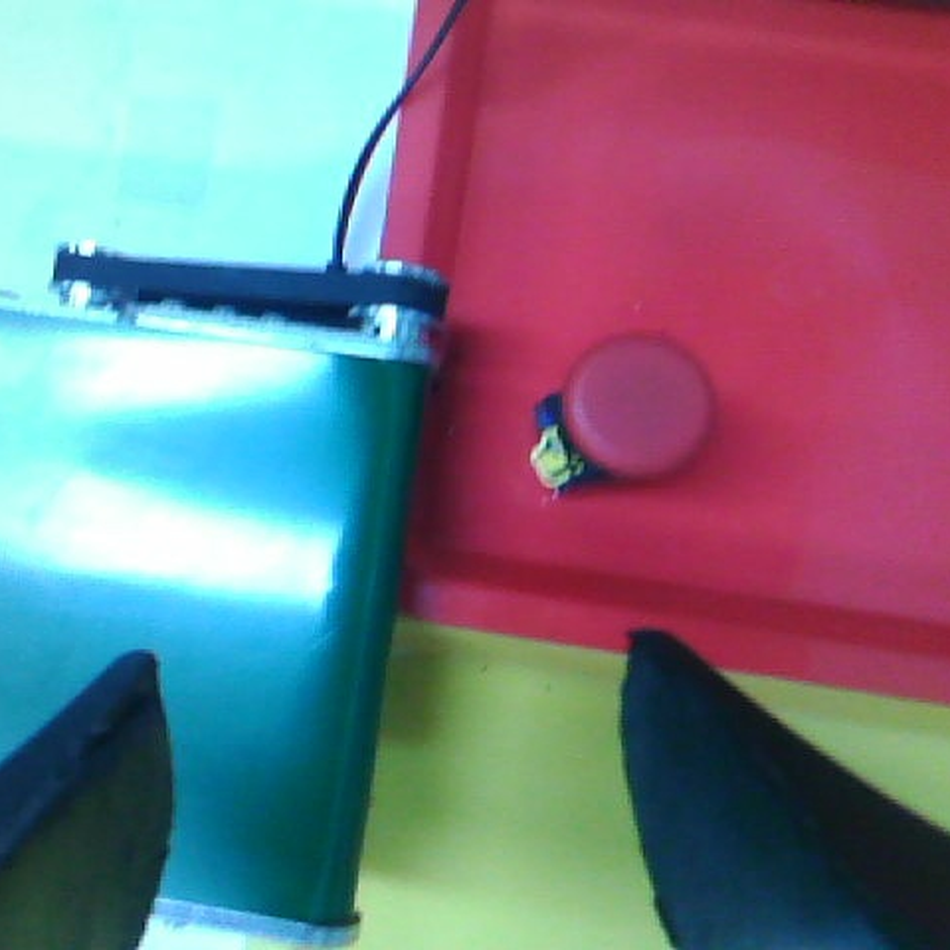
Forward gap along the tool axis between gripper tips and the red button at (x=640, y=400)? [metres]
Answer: Something like 0.137 metres.
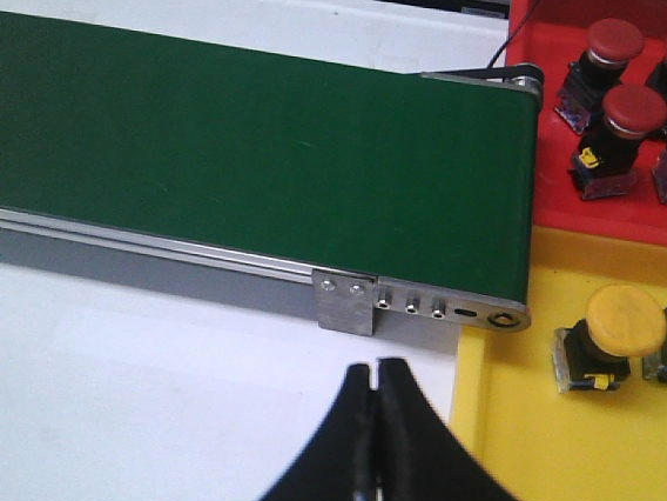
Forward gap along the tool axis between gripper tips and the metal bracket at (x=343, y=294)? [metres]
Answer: Something like 0.185 metres.
